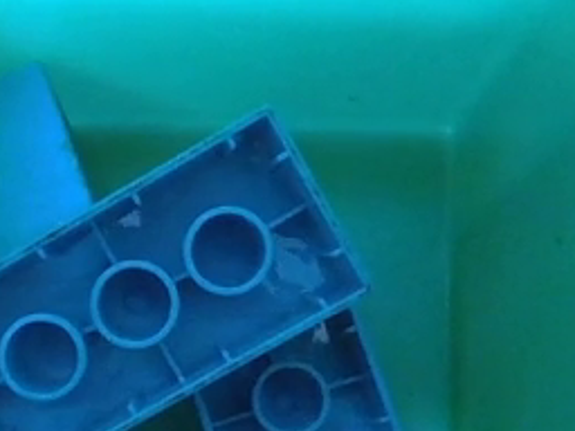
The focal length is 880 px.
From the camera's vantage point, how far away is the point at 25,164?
14.3cm

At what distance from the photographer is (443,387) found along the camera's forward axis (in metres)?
0.17

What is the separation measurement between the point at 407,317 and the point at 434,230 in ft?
0.06

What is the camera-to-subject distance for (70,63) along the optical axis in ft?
0.50

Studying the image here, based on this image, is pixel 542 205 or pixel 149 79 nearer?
pixel 542 205

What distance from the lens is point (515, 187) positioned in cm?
14.4

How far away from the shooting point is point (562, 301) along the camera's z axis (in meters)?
0.12

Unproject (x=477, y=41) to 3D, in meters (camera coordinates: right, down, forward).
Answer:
(0.028, -0.026, 0.143)

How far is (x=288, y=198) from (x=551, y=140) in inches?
1.47

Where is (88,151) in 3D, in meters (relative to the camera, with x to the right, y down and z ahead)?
(-0.040, -0.013, 0.176)

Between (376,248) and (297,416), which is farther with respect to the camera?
(376,248)

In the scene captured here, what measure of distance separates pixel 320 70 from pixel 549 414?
0.07 metres

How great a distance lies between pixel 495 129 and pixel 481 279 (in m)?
0.03

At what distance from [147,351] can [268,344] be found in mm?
18

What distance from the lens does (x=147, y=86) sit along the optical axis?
0.16 metres

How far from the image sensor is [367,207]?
7.05 inches

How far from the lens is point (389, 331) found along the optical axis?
0.17 metres

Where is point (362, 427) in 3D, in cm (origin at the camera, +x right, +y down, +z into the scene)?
(1.2, 3.6, 14.8)

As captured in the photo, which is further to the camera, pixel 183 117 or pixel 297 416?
pixel 183 117

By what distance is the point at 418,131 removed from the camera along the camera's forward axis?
178 millimetres
